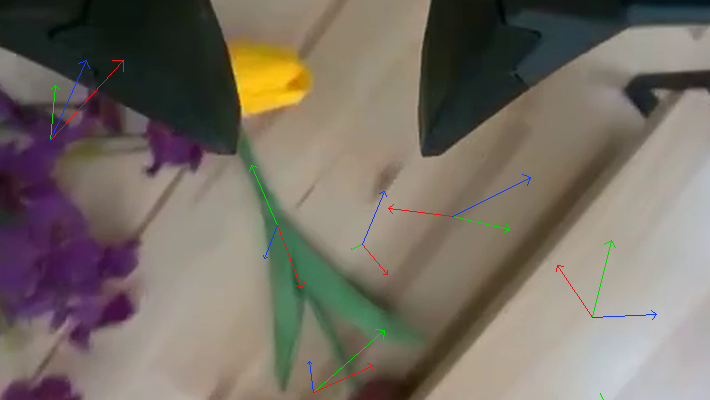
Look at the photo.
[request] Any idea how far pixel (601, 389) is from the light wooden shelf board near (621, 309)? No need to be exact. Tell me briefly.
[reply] Best guess: 45 mm.
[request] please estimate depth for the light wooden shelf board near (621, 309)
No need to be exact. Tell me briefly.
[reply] Maybe 261 mm.
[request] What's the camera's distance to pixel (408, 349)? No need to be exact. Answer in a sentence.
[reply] It's roughly 296 mm from the lens.
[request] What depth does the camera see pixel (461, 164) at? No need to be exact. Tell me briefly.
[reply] 281 mm, roughly.
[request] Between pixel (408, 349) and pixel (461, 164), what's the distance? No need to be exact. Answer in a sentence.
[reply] That's roughly 109 mm.
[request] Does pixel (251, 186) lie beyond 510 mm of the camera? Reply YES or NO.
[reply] NO
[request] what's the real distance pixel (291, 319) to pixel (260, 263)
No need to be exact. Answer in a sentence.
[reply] They're about 35 mm apart.
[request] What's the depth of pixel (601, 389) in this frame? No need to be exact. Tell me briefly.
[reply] Approximately 269 mm.
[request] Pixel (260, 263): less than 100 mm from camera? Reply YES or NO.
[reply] NO
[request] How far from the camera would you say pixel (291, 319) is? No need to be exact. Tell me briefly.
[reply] Roughly 281 mm.
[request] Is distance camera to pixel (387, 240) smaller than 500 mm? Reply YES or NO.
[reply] YES
